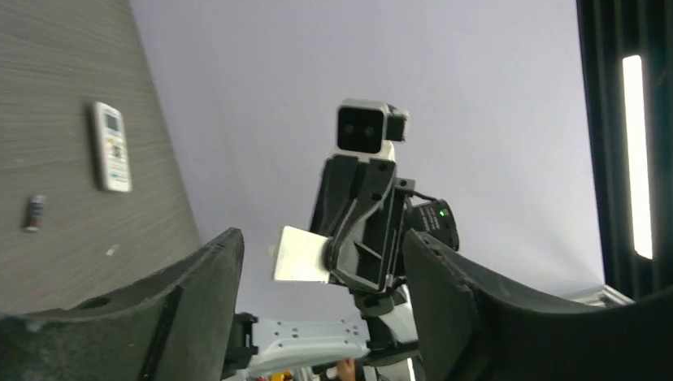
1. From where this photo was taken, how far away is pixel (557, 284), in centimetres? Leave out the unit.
87.5
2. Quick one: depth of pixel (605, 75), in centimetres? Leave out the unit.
168.4
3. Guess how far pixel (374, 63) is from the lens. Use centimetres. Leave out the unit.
77.4
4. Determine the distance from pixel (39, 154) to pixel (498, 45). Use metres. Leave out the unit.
0.845
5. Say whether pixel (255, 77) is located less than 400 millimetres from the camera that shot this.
No.
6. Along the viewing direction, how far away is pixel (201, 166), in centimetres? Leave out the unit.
80.6
